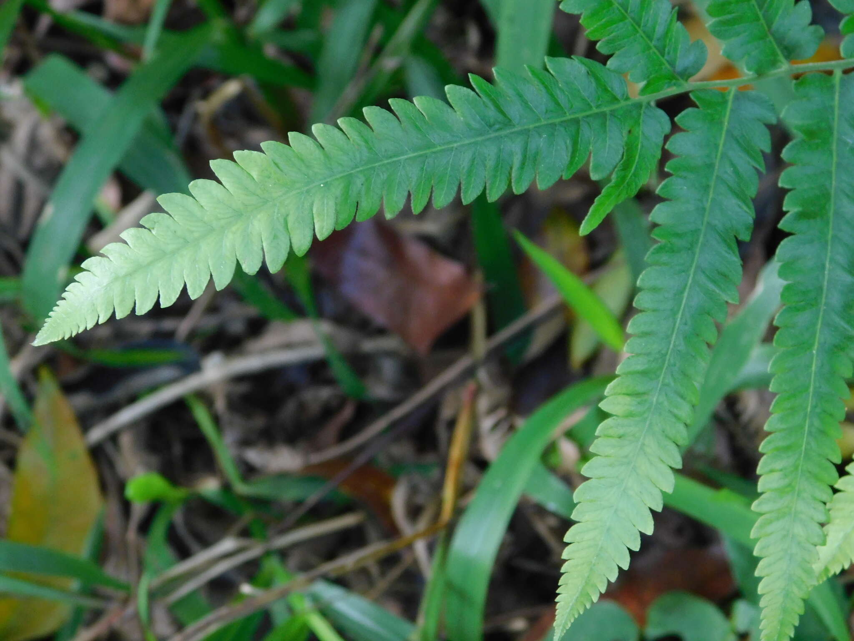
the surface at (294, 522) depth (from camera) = 27.7 cm.
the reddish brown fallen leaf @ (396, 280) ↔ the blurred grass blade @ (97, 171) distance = 8.5 cm.
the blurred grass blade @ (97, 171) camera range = 25.5 cm.
